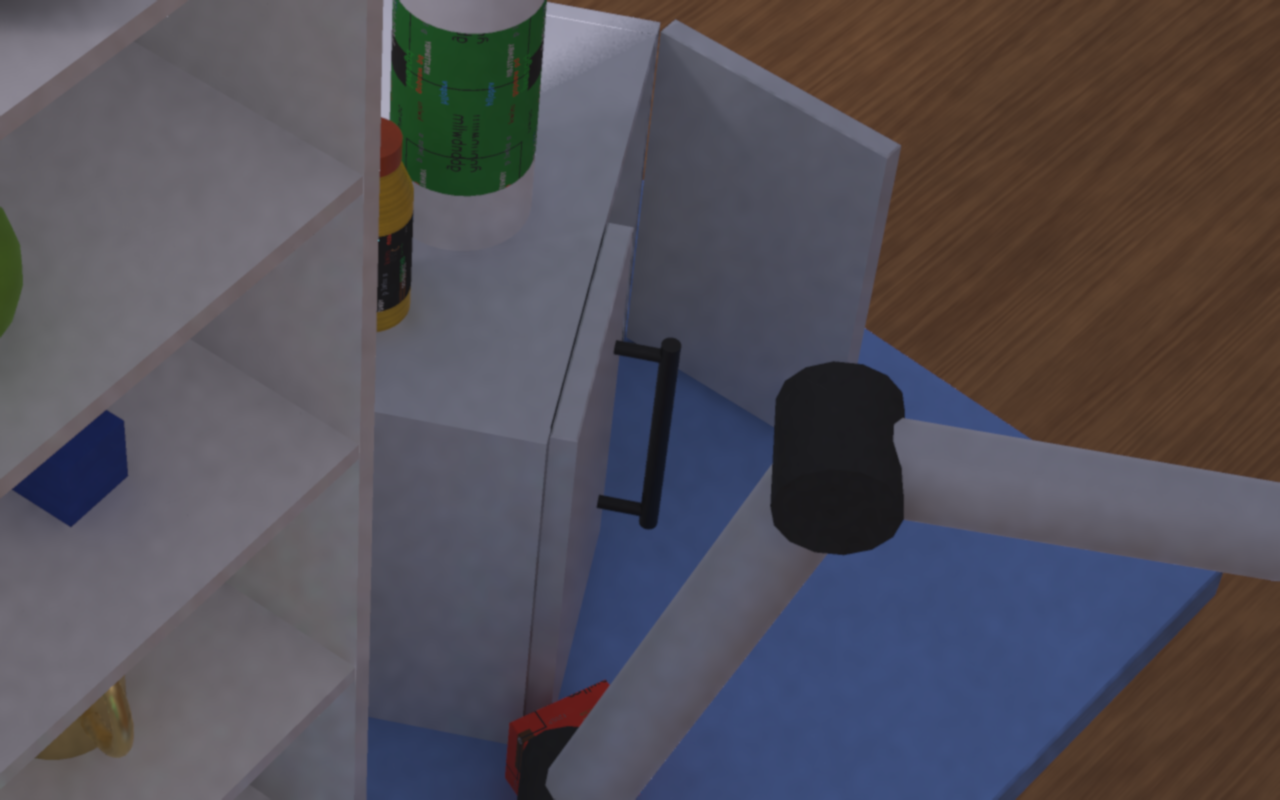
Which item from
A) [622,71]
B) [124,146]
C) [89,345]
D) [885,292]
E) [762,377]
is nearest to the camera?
[89,345]

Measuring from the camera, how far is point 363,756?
153.1 cm

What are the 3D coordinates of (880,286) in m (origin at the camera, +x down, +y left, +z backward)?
(-0.120, -0.255, -3.160)

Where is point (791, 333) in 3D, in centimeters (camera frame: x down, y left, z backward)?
(-3.9, -9.0, -176.3)

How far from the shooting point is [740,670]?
1705 mm

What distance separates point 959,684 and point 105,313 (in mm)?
709

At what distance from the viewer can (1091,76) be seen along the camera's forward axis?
3.411m

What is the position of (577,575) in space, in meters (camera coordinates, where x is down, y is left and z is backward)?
(0.097, 0.034, -1.645)

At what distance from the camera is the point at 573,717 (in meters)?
1.608

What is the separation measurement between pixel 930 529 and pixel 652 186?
264mm

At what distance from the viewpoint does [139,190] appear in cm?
119.8

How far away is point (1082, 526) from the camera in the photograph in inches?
51.22

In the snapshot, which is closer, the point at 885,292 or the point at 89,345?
the point at 89,345

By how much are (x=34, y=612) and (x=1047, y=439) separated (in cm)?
189.5

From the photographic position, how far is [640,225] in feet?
5.879

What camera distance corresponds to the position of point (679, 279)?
179.9 centimetres

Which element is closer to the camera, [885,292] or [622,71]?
[622,71]

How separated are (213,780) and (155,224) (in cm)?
33.9

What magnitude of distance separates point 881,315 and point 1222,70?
0.593 meters

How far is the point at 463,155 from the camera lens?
1498 mm

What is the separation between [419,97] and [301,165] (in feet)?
0.887

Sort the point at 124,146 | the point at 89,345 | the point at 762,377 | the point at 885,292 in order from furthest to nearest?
the point at 885,292
the point at 762,377
the point at 124,146
the point at 89,345

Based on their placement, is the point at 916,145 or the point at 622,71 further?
the point at 916,145
